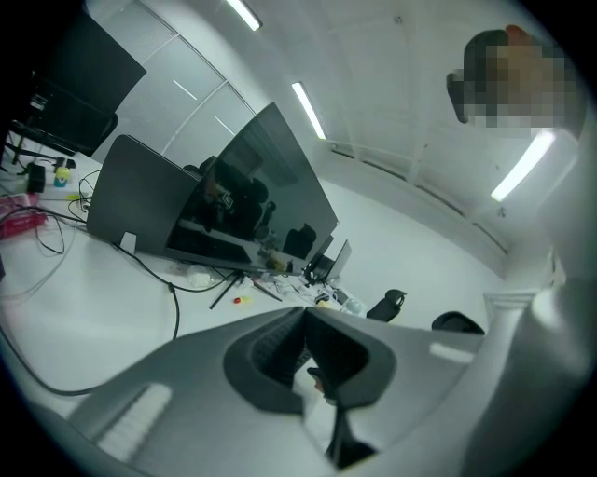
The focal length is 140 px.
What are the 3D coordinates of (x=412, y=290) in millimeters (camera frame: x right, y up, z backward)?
(2120, -1006, -2174)

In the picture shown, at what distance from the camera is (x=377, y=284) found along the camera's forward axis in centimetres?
244.8

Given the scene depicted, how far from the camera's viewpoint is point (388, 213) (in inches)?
108.38

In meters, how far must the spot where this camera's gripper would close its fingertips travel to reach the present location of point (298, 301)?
0.653

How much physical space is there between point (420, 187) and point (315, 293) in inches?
141.88

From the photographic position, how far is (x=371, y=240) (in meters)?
2.723

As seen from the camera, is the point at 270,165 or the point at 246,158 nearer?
the point at 246,158

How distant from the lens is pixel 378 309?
1303 mm

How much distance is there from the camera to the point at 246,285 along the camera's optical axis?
0.492 metres

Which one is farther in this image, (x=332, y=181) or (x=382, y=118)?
(x=332, y=181)

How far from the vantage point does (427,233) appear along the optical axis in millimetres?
2336

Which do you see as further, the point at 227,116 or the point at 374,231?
the point at 374,231

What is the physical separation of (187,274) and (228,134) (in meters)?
2.712

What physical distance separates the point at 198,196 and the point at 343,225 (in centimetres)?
302.5

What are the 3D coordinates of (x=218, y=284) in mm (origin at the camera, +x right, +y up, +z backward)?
(-259, -147, -389)

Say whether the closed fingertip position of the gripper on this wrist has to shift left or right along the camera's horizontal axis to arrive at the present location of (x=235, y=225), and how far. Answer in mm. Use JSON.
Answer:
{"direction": "left", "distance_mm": 167}

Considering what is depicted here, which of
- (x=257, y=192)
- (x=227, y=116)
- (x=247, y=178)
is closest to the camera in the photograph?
(x=247, y=178)

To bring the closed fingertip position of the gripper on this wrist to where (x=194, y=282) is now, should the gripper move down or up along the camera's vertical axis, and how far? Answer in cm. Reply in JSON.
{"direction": "down", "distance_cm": 7.3}

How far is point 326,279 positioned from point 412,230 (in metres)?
2.540

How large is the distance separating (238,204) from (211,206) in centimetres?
6.0

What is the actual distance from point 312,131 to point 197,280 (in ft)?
13.799

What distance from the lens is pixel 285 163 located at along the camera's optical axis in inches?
12.65

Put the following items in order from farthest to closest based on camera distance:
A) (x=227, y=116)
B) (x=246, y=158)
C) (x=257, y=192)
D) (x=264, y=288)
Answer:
1. (x=227, y=116)
2. (x=264, y=288)
3. (x=257, y=192)
4. (x=246, y=158)

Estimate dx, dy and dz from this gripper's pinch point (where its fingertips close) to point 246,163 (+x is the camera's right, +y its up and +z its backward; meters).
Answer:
(-0.120, 0.205, -0.146)

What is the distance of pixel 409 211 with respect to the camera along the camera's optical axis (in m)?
2.603

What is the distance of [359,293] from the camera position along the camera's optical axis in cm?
251.6

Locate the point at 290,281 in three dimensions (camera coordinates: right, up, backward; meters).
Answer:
(-0.071, -0.283, -0.871)
